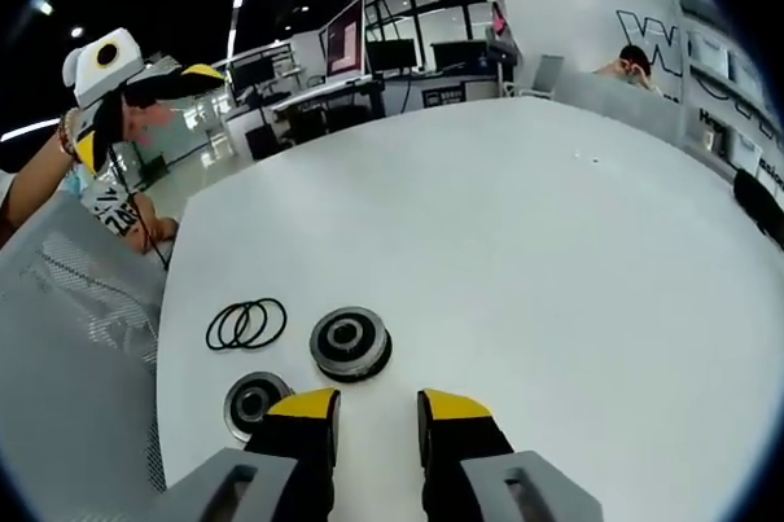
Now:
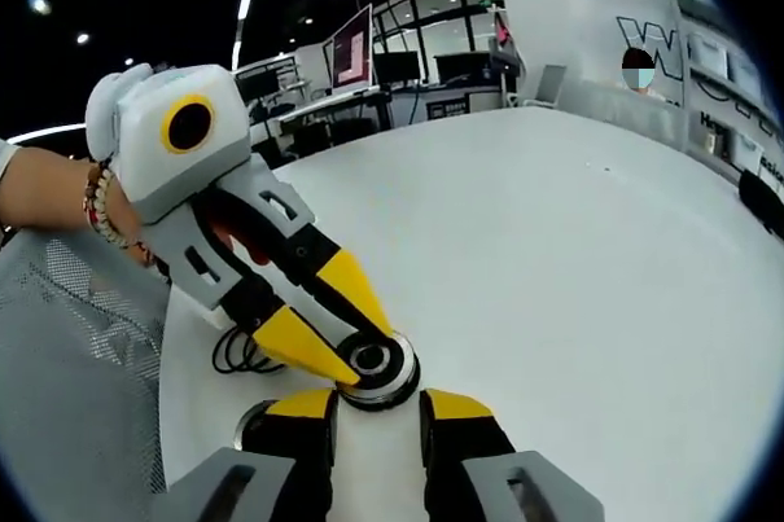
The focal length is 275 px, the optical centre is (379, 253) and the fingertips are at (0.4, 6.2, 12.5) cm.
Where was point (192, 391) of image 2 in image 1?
[187, 369]
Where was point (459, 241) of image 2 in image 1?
[443, 227]
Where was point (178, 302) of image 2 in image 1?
[174, 284]
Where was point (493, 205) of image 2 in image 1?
[478, 193]
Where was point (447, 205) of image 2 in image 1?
[434, 192]
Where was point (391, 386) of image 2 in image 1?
[364, 359]
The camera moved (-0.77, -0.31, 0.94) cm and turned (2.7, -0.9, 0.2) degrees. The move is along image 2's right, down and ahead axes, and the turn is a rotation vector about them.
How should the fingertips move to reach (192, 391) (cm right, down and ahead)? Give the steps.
Same point in image 1: (187, 369)
Lens distortion: too large to triangulate
Depth ≈ 13.5 cm
Right of the camera ≈ -12.6 cm
Down from the camera ≈ 9.3 cm
Offset = (right, down, depth) − fingertips = (-12.6, 9.3, 13.5) − (0.4, 6.2, 12.5) = (-13.0, 3.1, 1.0) cm
Between the fingers? no
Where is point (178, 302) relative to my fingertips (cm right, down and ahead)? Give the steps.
Same point in image 1: (174, 284)
Lens distortion: too large to triangulate
Depth ≈ 21.5 cm
Right of the camera ≈ -19.9 cm
Down from the camera ≈ 4.9 cm
Offset = (right, down, depth) − fingertips = (-19.9, 4.9, 21.5) − (0.4, 6.2, 12.5) = (-20.3, -1.3, 9.0) cm
Between the fingers? no
